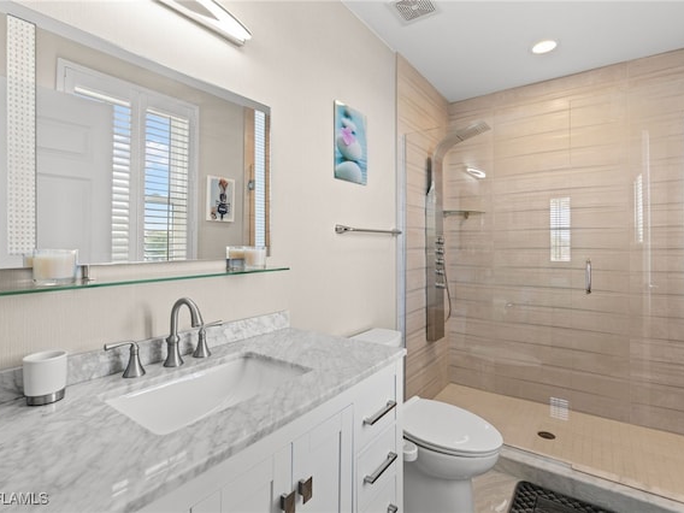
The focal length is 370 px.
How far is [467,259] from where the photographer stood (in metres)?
2.70

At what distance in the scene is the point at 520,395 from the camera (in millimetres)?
2605

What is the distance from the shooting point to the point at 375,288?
7.21ft

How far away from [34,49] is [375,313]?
1.80 metres

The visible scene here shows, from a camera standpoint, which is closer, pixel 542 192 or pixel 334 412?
pixel 334 412

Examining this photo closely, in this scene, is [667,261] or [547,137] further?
[547,137]

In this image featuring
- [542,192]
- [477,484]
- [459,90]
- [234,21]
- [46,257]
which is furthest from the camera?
[459,90]

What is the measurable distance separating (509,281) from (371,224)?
117 centimetres

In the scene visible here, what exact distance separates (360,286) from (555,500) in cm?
147

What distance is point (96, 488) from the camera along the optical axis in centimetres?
55

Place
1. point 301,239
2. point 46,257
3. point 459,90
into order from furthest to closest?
point 459,90, point 301,239, point 46,257

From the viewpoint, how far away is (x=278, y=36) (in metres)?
1.55

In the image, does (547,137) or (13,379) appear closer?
(13,379)

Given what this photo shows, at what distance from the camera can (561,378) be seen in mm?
2518

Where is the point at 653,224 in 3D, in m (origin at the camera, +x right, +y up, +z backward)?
(1.86, 0.19, -2.16)

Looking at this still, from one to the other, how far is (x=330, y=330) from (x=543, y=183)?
1852mm

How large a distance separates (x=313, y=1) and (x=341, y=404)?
1.78m

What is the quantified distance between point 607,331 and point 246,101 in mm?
2573

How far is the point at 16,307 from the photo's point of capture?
0.88m

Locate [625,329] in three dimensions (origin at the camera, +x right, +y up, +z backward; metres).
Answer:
(1.82, -0.47, -2.33)

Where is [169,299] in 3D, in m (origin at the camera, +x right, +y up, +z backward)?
(-0.54, -0.13, -1.17)

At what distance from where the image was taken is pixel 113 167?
1.04m

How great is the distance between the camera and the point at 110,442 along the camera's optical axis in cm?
68
